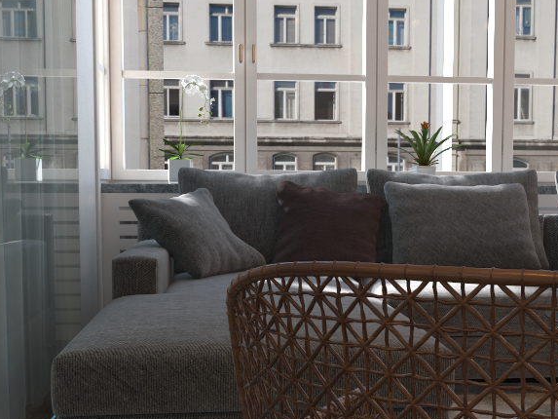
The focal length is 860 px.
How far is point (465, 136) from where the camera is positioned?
2126 inches

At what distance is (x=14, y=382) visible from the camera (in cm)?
243

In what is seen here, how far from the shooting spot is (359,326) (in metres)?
2.24

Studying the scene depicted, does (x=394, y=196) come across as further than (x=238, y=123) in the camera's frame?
No

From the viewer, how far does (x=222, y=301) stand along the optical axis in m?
2.65

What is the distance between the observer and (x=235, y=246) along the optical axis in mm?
3592

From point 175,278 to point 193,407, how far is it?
5.12ft

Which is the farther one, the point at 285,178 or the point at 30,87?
the point at 285,178

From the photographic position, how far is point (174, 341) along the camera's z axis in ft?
6.88

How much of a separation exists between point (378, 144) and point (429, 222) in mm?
923

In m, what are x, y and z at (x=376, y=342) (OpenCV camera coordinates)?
(0.24, 0.33, 2.10)

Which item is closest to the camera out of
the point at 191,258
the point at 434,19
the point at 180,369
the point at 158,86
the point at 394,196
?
the point at 180,369

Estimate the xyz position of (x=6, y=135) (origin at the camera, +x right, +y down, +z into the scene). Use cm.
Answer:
(-74, -20, 240)

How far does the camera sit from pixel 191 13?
2407 inches

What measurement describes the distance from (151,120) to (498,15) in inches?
2266

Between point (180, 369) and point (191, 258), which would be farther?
point (191, 258)

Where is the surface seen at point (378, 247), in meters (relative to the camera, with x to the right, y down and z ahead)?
(0.45, 0.17, 3.87)

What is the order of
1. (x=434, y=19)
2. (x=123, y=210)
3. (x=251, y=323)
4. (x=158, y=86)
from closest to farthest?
(x=251, y=323)
(x=123, y=210)
(x=434, y=19)
(x=158, y=86)

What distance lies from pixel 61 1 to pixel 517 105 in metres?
52.2

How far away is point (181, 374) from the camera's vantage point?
6.63 ft

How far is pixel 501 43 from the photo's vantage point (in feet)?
15.1

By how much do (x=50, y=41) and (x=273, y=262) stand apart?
1.28m

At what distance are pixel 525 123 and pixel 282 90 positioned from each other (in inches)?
663
